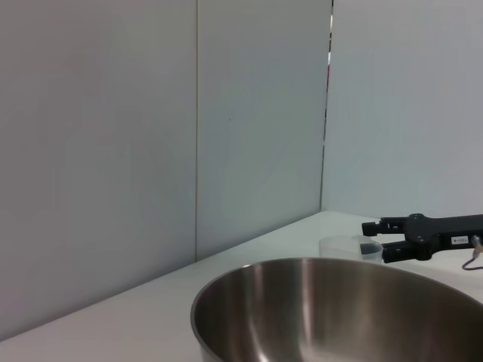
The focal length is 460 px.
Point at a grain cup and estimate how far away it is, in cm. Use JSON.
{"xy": [339, 246], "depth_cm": 54.6}
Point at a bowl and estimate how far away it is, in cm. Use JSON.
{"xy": [339, 309], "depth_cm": 43.7}
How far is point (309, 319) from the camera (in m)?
0.436
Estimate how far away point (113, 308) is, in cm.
53.5
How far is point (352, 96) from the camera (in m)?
0.925
